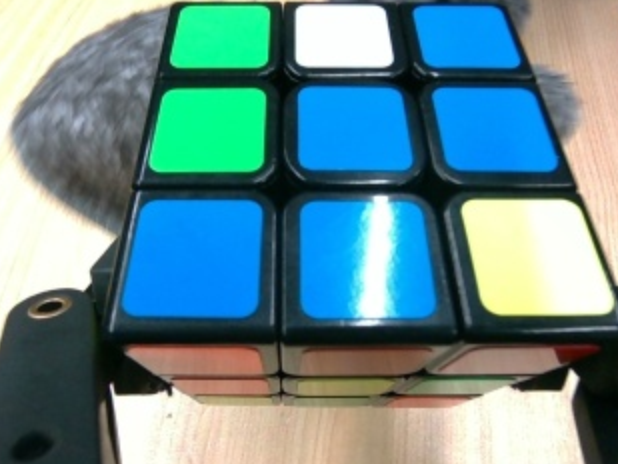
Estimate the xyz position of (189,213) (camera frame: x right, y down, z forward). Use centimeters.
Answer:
(-1.8, -0.3, 6.5)

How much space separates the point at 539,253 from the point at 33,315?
0.262ft

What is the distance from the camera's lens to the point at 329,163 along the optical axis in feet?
0.225

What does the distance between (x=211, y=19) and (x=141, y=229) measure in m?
0.045

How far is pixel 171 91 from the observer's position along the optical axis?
7.5 cm

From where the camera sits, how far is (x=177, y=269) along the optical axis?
0.201 ft

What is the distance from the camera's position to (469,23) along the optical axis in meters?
0.084

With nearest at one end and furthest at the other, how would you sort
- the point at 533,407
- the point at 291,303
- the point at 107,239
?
the point at 291,303, the point at 533,407, the point at 107,239

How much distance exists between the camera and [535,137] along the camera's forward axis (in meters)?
0.072

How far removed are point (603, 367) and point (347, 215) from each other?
0.151 feet

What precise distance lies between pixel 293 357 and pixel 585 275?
44mm

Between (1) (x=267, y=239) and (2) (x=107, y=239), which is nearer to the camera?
(1) (x=267, y=239)

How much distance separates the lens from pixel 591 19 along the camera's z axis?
24.1cm

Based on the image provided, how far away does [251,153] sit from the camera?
69 millimetres

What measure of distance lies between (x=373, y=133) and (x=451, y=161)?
0.013m

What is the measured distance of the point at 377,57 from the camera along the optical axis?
7.9cm

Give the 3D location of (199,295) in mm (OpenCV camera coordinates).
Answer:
(-15, 9, 60)

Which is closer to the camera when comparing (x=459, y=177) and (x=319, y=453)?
(x=459, y=177)

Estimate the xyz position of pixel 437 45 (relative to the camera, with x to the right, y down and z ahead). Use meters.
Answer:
(0.024, -0.035, 0.081)

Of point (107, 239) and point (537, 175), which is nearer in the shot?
point (537, 175)

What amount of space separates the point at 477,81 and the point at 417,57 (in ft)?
0.037

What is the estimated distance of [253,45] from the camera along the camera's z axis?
79 millimetres

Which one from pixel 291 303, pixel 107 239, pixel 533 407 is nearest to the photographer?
pixel 291 303
